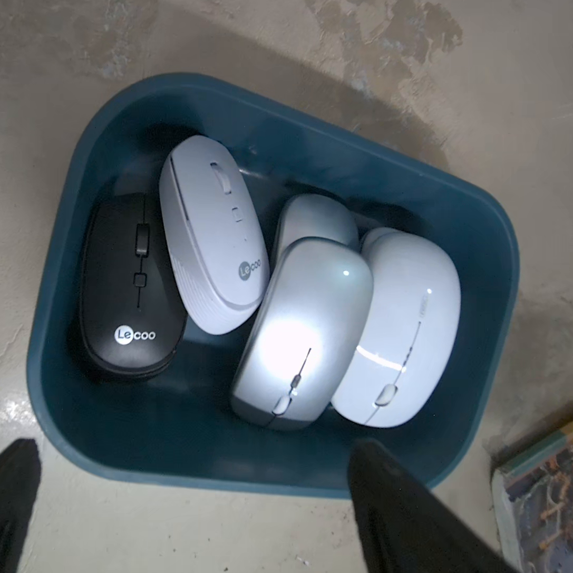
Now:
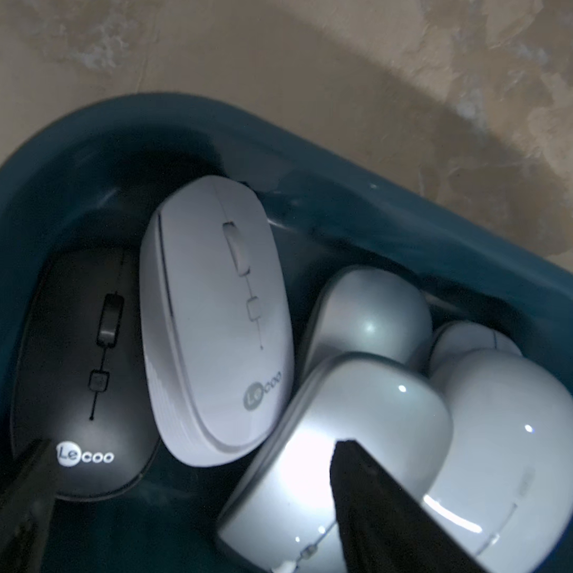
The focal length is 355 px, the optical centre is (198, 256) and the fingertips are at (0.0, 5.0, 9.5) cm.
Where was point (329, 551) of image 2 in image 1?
[308, 379]
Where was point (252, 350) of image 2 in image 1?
[239, 240]
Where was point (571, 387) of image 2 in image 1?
[448, 251]
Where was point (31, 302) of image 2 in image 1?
[85, 238]
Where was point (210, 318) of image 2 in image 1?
[211, 218]
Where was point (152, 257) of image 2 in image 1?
[170, 184]
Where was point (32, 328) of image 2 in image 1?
[89, 254]
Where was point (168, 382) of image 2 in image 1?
[189, 264]
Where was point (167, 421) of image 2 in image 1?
[191, 295]
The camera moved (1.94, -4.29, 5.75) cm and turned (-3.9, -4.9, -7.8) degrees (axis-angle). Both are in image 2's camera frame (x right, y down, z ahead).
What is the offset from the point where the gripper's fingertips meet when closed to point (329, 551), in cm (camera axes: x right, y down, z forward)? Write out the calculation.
In image 1: (308, 379)
Lens distortion: small
Corrected for the turn = (308, 379) rotated by (3.9, 4.9, 7.8) degrees = (323, 371)
Parallax in y = 371 - 551 = -180 px
Pixels from centre = 371 - 256 = 115 px
Depth = (focal length * move down - pixels from centre * move ahead) / parallax = (355 * (-4.29) - 115 * 5.75) / (-180) = (-1522.95 - 661.25) / (-180) = -2184.2 / (-180) = 12.1 cm
Right of the camera ≈ 4.5 cm
Down from the camera ≈ 9.5 cm
Offset = (right, down, depth) - fingertips = (4.5, 9.5, 12.1) - (0.0, 5.0, 9.5) = (4.5, 4.5, 2.6) cm
Is that point where the fingertips would close? no
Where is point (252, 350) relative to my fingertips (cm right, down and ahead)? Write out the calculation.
In image 1: (239, 240)
Lens distortion: small
Corrected for the turn = (239, 240) rotated by (3.9, 4.9, 7.8) degrees = (274, 223)
Parallax in y = 223 - 350 = -127 px
Pixels from centre = 223 - 256 = -33 px
Depth = (focal length * move down - pixels from centre * move ahead) / parallax = (355 * (-4.29) - (-33) * 5.75) / (-127) = (-1522.95 - (-189.75)) / (-127) = -1333.2 / (-127) = 10.5 cm
Right of the camera ≈ 1.6 cm
Down from the camera ≈ 2.6 cm
Offset = (right, down, depth) - fingertips = (1.6, 2.6, 10.5) - (0.0, 5.0, 9.5) = (1.6, -2.4, 1.0) cm
Is that point where the fingertips would close? no
